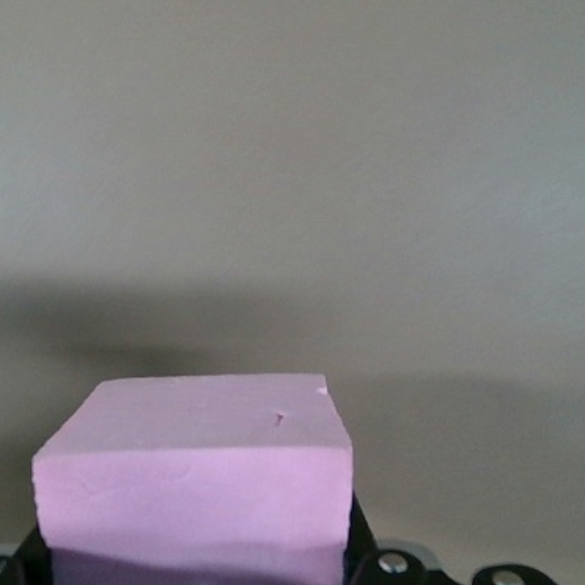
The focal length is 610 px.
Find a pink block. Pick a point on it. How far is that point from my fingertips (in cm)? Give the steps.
Where the fingertips would meet: pixel (209, 500), depth ≈ 16.4 cm
Pink block: pixel (194, 493), depth ≈ 12.5 cm
Forward = object depth - fingertip depth = 12.5 - 16.4 = -3.9 cm
Right of the fingertips ≈ 0.0 cm
Down from the fingertips ≈ -1.6 cm
Straight-line distance = √(forward² + right² + down²) = √((-3.9)² + 0.0² + (-1.6)²) = 4.2 cm
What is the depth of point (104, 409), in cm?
15.1
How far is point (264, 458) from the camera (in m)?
0.125
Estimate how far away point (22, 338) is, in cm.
32.0
